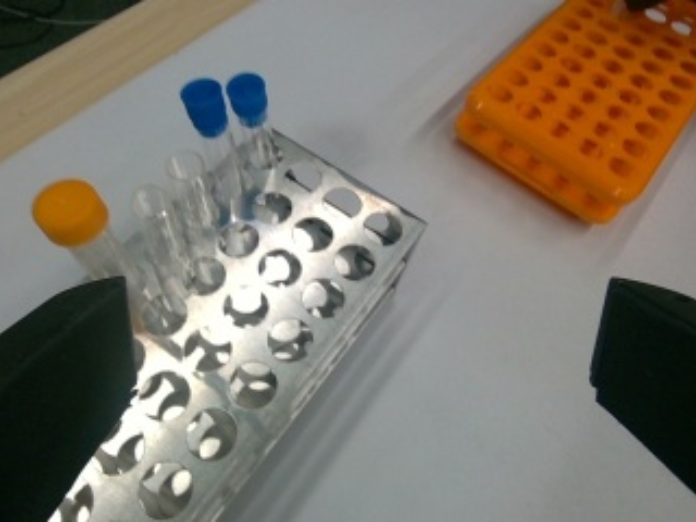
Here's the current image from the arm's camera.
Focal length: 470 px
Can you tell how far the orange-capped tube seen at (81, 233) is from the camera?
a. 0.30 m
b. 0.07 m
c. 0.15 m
c
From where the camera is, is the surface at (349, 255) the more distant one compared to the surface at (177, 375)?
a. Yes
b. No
a
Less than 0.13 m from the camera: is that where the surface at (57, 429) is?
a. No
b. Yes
b
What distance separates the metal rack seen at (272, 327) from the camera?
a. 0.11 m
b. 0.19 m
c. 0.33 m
b
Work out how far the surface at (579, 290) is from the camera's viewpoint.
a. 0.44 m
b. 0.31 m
b
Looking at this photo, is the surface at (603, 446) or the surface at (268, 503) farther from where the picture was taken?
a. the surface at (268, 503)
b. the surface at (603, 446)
b
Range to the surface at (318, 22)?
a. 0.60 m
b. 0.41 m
b
